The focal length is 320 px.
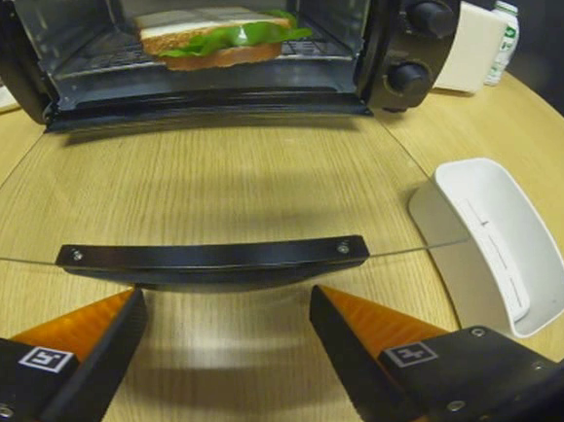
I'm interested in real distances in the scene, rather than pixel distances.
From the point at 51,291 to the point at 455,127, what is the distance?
438 millimetres

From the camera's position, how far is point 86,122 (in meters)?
0.23

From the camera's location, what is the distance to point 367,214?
239 mm

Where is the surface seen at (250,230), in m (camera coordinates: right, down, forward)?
(-0.021, 0.016, 0.218)

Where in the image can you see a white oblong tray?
(497, 244)

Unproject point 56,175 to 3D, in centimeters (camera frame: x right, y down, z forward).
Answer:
(-19.3, -3.3, 22.4)

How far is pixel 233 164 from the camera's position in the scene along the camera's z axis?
253 millimetres

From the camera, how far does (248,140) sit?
27.3cm

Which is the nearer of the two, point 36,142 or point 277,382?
point 277,382

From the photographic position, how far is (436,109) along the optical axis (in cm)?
35.2

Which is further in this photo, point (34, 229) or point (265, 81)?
point (265, 81)

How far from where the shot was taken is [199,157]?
0.836 ft

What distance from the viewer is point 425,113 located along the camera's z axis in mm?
341

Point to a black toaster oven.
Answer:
(219, 34)

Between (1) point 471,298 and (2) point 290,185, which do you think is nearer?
(1) point 471,298

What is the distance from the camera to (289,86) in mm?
264

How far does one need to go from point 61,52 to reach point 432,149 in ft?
1.25

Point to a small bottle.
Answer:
(507, 44)

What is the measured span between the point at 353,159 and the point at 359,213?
2.50 inches

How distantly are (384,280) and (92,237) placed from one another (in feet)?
0.67
